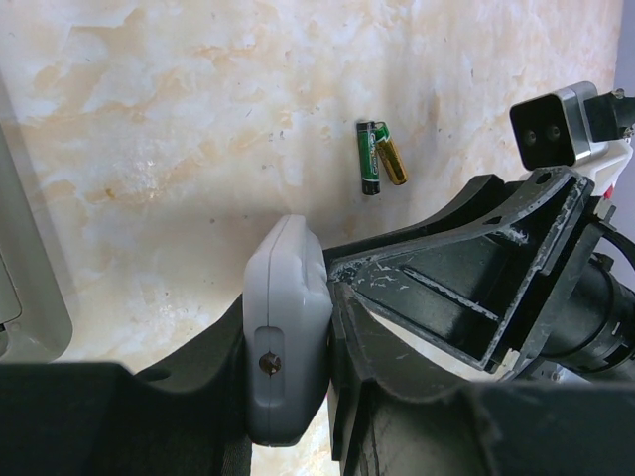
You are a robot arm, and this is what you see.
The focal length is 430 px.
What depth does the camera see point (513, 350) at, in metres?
0.199 m
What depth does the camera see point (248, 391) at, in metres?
0.098 m
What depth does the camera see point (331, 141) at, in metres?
0.240 m
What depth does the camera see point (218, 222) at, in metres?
0.197 m
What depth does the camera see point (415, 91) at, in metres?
0.285 m
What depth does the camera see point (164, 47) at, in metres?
0.167 m
